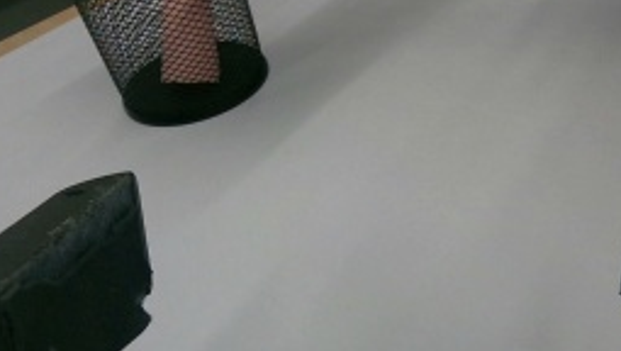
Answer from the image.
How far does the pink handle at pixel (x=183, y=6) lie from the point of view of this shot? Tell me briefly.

Along the camera's viewing axis, the pink handle at pixel (x=183, y=6) is 26.2 cm out.

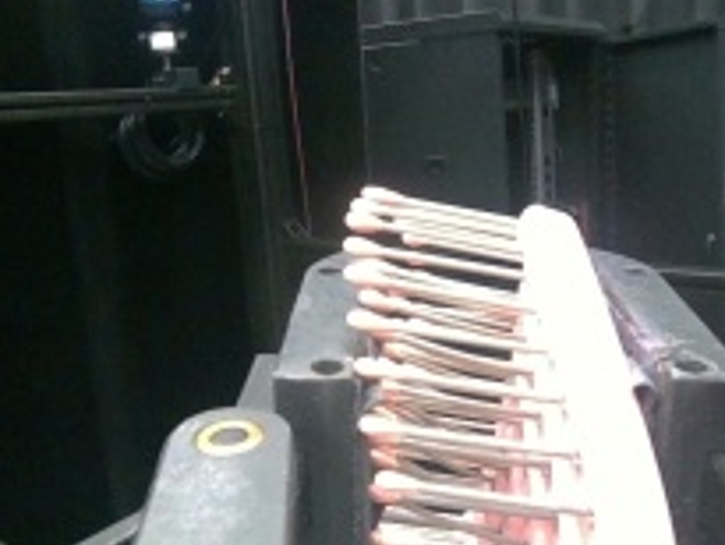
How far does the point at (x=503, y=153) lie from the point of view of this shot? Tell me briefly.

Along the camera's viewing axis, the point at (x=503, y=153) is 148.2 cm out.

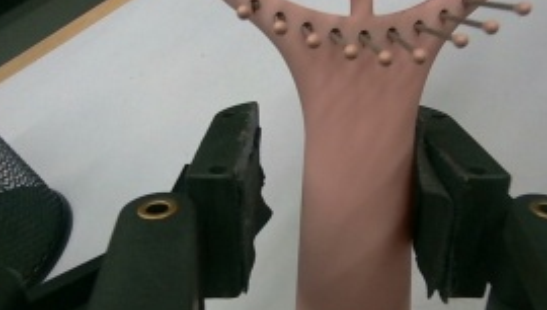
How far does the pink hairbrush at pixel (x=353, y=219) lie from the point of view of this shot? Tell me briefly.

Along the camera's viewing axis, the pink hairbrush at pixel (x=353, y=219) is 9.0 cm out.

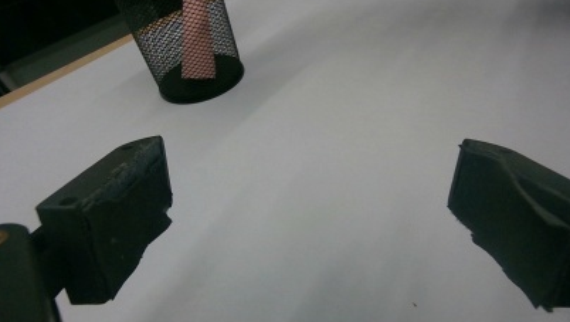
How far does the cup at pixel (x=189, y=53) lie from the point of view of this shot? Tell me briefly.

Along the camera's viewing axis, the cup at pixel (x=189, y=53) is 25.6 cm out.

